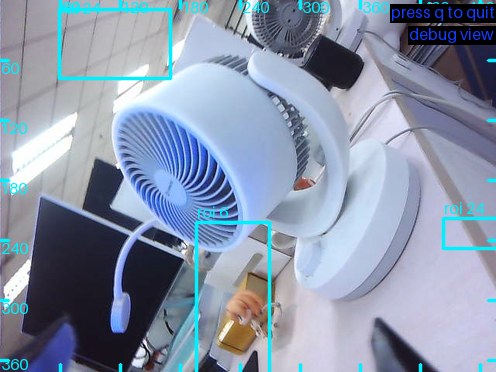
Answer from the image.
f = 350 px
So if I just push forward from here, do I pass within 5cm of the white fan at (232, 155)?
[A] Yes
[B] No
[B]
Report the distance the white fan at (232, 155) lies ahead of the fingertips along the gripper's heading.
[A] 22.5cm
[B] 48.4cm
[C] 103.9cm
[A]
